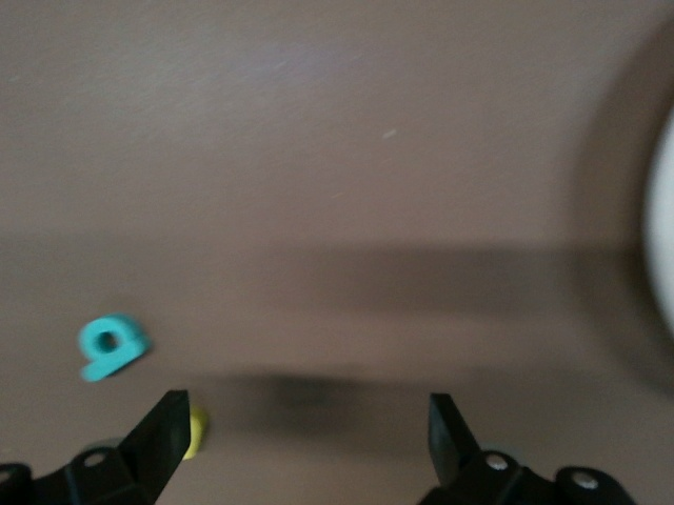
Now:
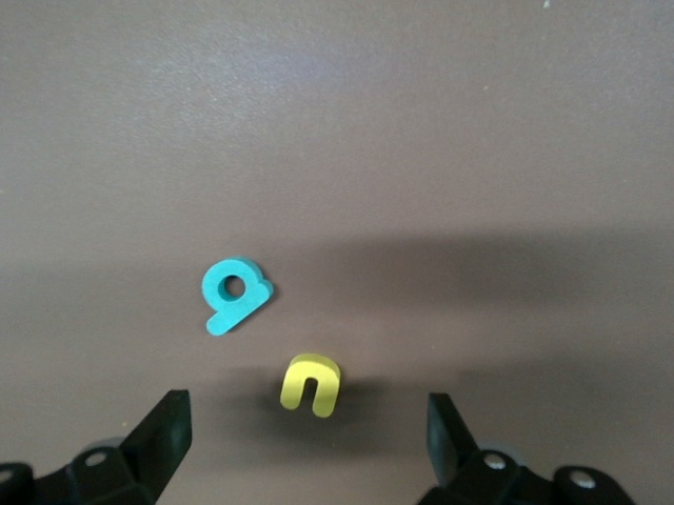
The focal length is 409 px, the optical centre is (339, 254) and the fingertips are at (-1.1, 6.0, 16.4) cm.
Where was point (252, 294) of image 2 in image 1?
[128, 347]
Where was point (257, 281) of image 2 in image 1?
[131, 337]
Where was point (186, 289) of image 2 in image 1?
[59, 344]
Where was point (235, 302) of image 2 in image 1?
[111, 354]
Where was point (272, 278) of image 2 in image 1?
[147, 334]
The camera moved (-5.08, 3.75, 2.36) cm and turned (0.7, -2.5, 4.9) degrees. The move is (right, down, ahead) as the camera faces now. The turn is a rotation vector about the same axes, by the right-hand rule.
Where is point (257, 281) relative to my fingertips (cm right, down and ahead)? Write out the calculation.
Match in image 1: (131, 337)
Lens distortion: small
With the camera's turn undone = (131, 337) rotated by (-0.7, 2.5, -4.9) degrees = (160, 357)
Disparity in x = 160 - 257 = -97 px
Pixels from centre = 160 - 339 = -179 px
Depth = (focal length * move right - pixels from centre * move ahead) / disparity = (409 * (-5.08) - (-179) * 2.36) / (-97) = (-2077.72 - (-422.44)) / (-97) = -1655.28 / (-97) = 17.1 cm
Right of the camera = (x - centre x) * depth / focal length = (257 - 339) * 17.1 / 409 = -3.4 cm
Down from the camera = (y - centre y) * depth / focal length = (281 - 254) * 17.1 / 409 = 1.1 cm
From the fingertips = (right, down, depth) - fingertips = (-3.4, 1.1, 17.1) - (-1.1, 6.0, 16.4) = (-2.3, -4.9, 0.7) cm
If I closed now, would that point be between the fingertips? no
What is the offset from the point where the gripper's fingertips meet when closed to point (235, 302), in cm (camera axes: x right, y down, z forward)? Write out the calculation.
Match in image 1: (111, 354)
Lens distortion: small
With the camera's turn undone = (111, 354) rotated by (-0.7, 2.5, -4.9) degrees = (142, 375)
Disparity in x = 142 - 235 = -93 px
Pixels from centre = 142 - 339 = -197 px
Depth = (focal length * move right - pixels from centre * move ahead) / disparity = (409 * (-5.08) - (-197) * 2.36) / (-93) = (-2077.72 - (-464.92)) / (-93) = -1612.8 / (-93) = 17.3 cm
Right of the camera = (x - centre x) * depth / focal length = (235 - 339) * 17.3 / 409 = -4.4 cm
Down from the camera = (y - centre y) * depth / focal length = (302 - 254) * 17.3 / 409 = 2.0 cm
From the fingertips = (right, down, depth) - fingertips = (-4.4, 2.0, 17.3) - (-1.1, 6.0, 16.4) = (-3.3, -4.0, 0.9) cm
If I closed now, would that point be between the fingertips? no
